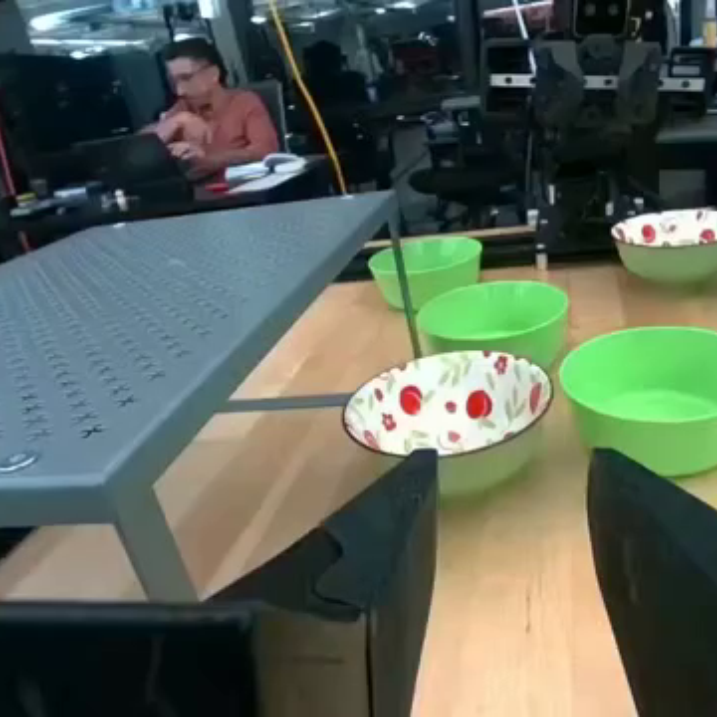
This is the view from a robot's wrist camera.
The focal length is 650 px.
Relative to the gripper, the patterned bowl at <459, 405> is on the left.
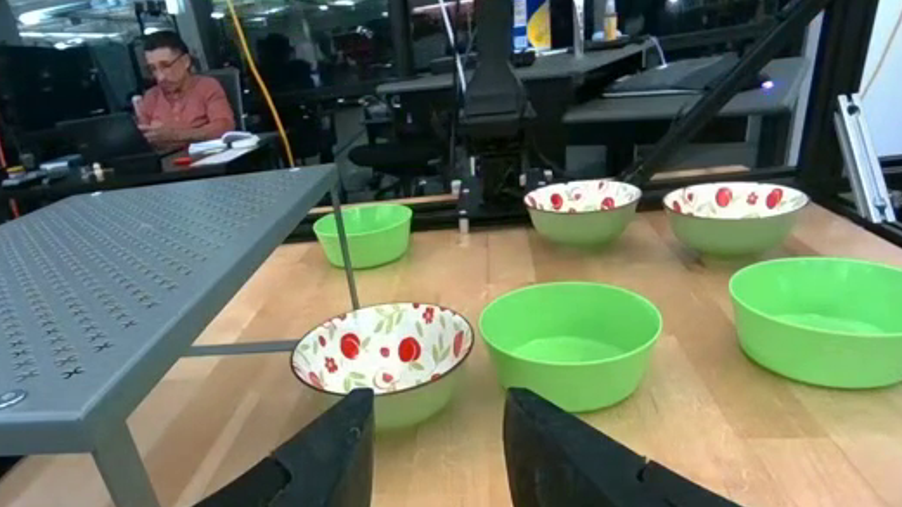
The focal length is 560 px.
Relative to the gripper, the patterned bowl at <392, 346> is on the left.
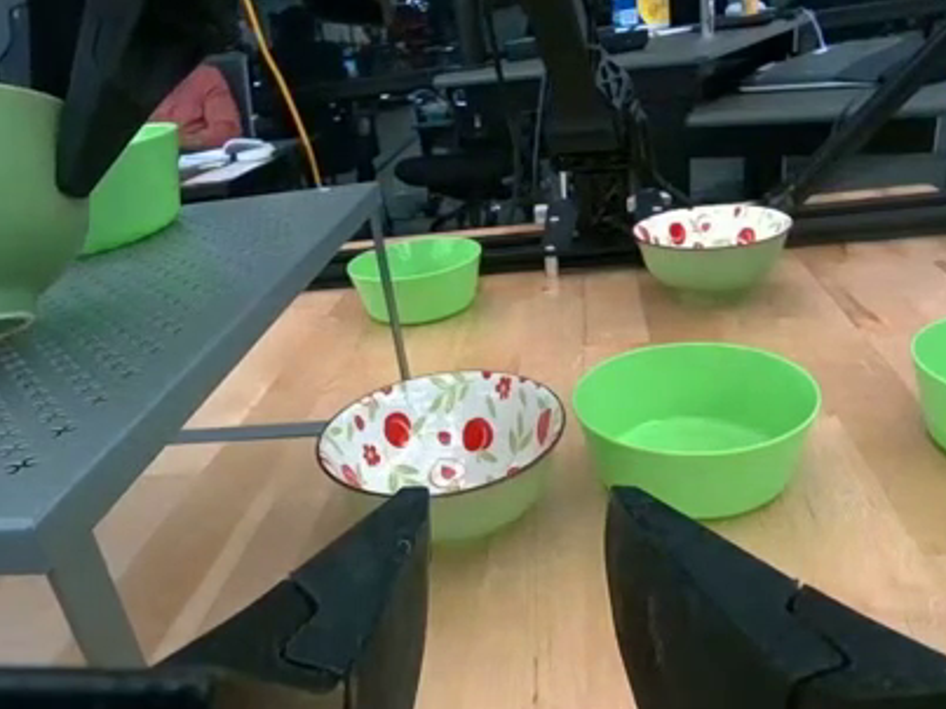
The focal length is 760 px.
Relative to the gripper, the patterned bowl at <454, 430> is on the left.
